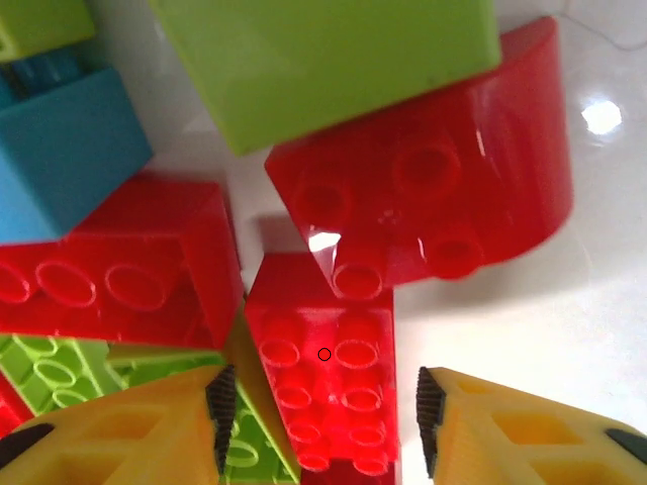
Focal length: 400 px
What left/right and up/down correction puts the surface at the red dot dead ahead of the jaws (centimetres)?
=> 0.1 left and 1.0 up
